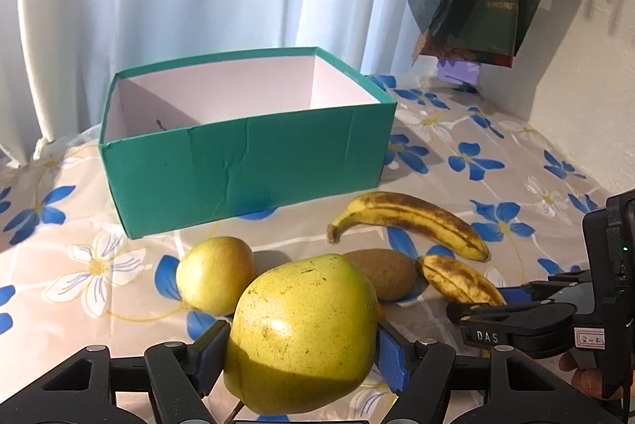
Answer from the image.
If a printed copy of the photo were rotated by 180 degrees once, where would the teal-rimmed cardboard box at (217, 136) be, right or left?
Right.
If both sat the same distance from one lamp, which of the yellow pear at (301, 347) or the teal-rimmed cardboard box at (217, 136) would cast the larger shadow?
The teal-rimmed cardboard box.
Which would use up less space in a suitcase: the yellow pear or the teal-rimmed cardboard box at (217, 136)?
The yellow pear.
